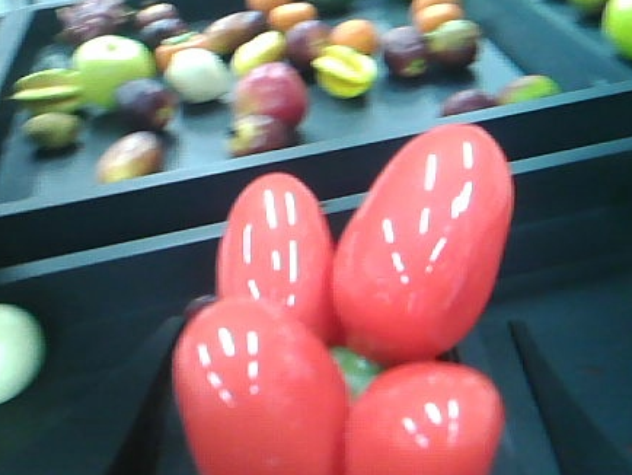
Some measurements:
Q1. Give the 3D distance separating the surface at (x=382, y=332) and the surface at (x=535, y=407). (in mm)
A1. Around 24 millimeters

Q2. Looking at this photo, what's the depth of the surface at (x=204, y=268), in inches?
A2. Around 29.2 inches

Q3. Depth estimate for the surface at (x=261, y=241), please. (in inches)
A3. Around 5.1 inches

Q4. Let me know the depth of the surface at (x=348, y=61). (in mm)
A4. Around 1057 millimeters

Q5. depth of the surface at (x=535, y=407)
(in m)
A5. Around 0.101 meters

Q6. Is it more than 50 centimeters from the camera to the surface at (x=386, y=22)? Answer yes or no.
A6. Yes

